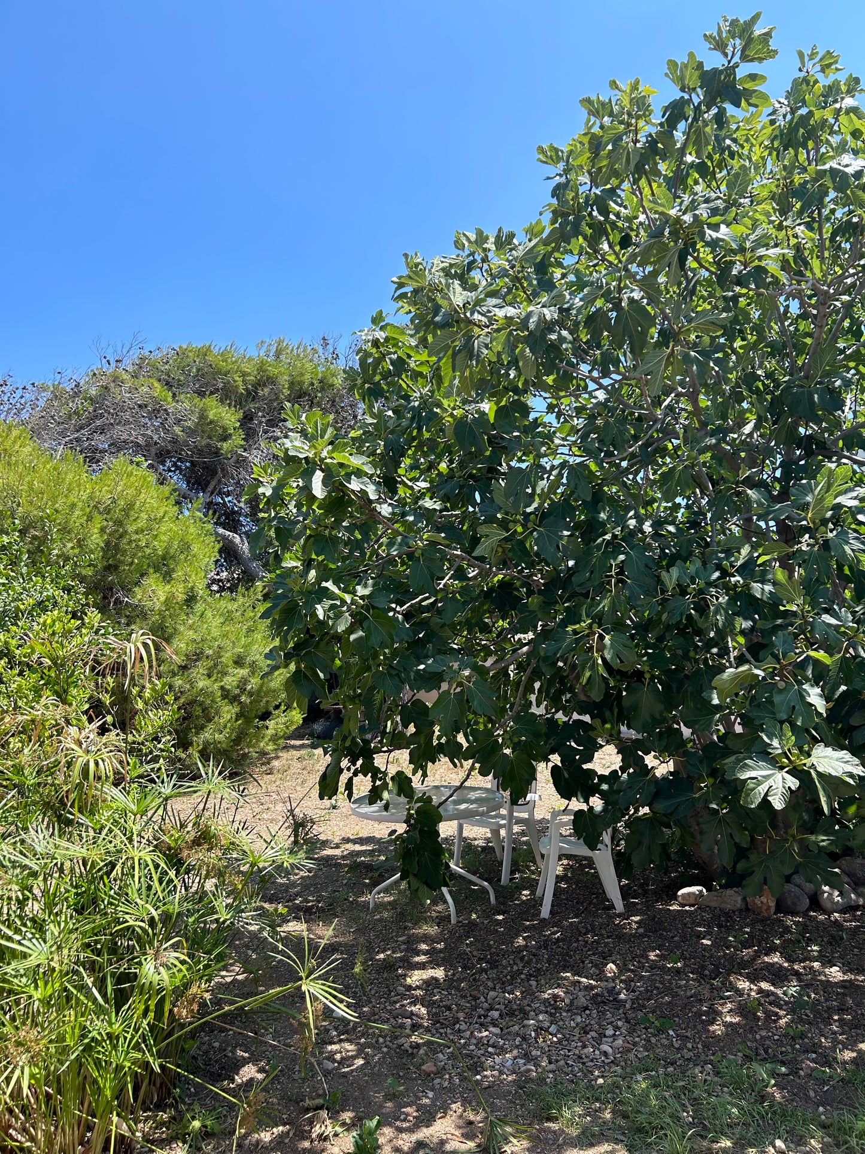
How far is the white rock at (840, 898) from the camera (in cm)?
359.9
